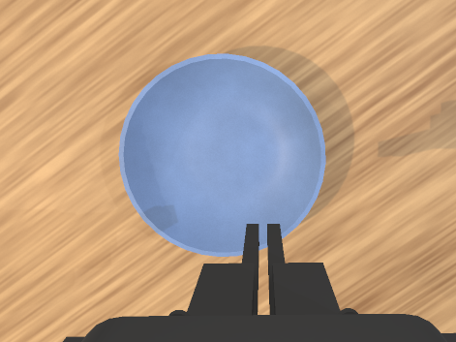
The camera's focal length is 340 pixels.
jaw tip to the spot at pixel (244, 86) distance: 109mm
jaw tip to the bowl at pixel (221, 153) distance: 99mm
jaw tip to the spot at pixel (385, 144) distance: 134mm
